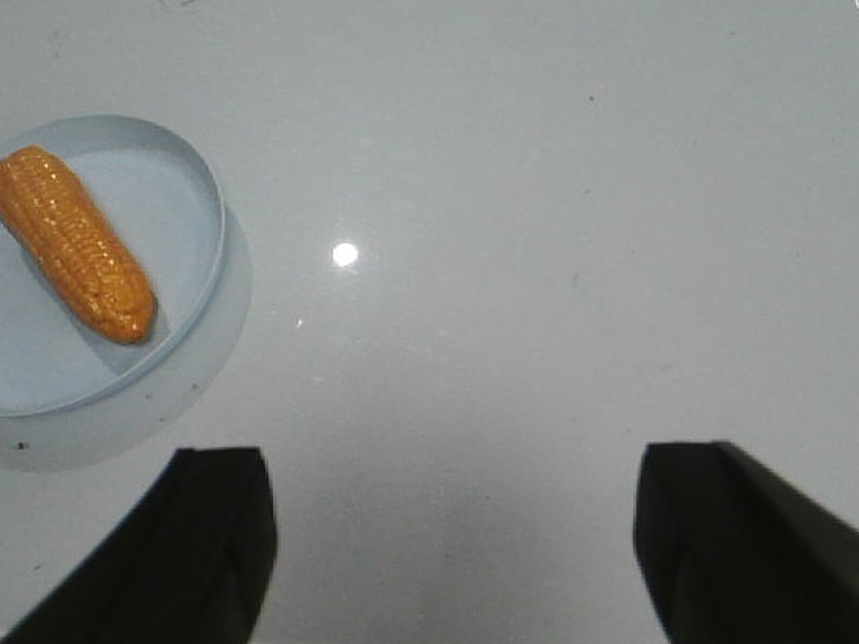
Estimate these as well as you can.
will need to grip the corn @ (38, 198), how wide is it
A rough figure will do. Close to 4cm.
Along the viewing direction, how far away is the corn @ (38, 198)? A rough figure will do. The camera is 40cm from the corn @ (38, 198).
